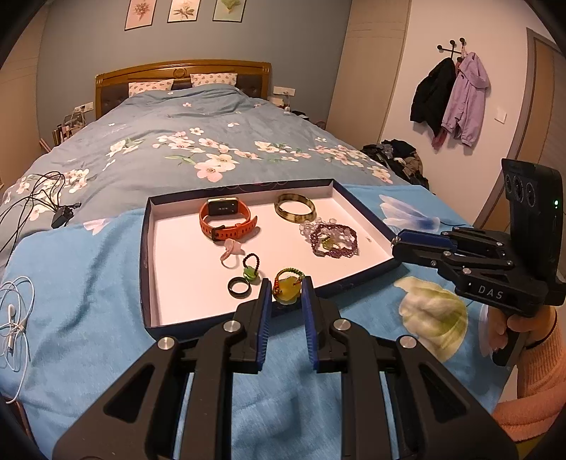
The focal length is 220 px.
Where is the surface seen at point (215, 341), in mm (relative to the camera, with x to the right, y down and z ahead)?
(-26, 41, 69)

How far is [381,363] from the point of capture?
0.06 metres

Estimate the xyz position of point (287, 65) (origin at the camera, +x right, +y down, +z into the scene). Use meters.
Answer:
(0.020, -1.756, 1.874)

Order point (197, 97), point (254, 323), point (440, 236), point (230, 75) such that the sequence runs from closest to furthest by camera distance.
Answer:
point (254, 323) → point (440, 236) → point (197, 97) → point (230, 75)

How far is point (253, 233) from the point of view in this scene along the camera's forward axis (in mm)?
270

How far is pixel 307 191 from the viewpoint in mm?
355

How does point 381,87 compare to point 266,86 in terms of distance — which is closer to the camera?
point 381,87

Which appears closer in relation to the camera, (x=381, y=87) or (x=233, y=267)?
(x=233, y=267)

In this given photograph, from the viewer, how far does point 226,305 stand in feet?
0.61

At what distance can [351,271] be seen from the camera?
0.810 feet

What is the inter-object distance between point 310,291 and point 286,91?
2512 mm

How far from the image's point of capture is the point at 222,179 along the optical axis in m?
0.48

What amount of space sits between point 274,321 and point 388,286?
0.14 metres

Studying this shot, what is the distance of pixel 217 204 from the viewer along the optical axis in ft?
0.90

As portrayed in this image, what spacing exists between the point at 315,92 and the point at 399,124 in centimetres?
112.7

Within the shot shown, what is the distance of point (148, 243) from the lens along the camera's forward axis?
0.674 feet

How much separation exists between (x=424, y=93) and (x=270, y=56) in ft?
5.08

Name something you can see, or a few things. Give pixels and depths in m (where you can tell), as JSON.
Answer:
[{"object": "yellow-green pendant", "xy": [287, 290], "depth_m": 0.123}, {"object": "shallow box lid", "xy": [147, 255], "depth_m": 0.188}, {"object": "bangle", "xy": [295, 209]}, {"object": "orange watch", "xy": [226, 219]}, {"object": "black ring", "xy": [239, 287]}]
